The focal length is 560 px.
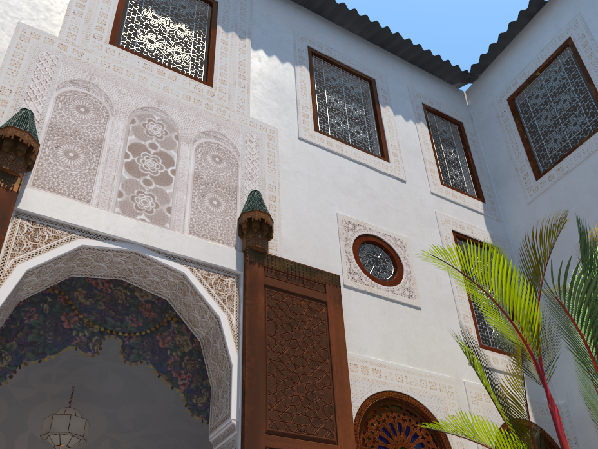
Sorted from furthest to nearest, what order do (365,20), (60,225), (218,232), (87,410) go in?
(365,20) → (87,410) → (218,232) → (60,225)

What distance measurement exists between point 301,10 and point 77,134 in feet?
8.64

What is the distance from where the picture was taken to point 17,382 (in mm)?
4186

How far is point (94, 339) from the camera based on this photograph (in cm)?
258

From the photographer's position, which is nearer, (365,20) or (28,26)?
(28,26)

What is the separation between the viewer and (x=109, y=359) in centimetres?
467

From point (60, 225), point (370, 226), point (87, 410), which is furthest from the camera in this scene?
point (87, 410)

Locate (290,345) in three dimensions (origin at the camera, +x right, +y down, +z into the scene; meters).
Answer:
(-0.04, 0.59, 2.70)

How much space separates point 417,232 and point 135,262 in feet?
6.57

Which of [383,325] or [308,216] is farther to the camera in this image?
[308,216]

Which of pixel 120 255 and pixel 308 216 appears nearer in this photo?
pixel 120 255

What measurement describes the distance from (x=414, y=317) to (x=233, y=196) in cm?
129

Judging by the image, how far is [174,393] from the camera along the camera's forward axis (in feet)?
15.6

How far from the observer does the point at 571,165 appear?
421 centimetres

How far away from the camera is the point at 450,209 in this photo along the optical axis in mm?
4311

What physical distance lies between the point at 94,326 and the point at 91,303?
12 cm

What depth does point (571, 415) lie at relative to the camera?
3.49m

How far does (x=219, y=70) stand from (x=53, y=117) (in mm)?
1269

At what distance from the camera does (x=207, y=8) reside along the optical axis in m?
4.27

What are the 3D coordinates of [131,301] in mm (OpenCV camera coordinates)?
(-841, 382, 2787)

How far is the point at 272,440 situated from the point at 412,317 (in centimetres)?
136

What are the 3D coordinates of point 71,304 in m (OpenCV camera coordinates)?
(-1.08, 0.38, 2.64)

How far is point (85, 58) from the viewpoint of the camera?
3279mm
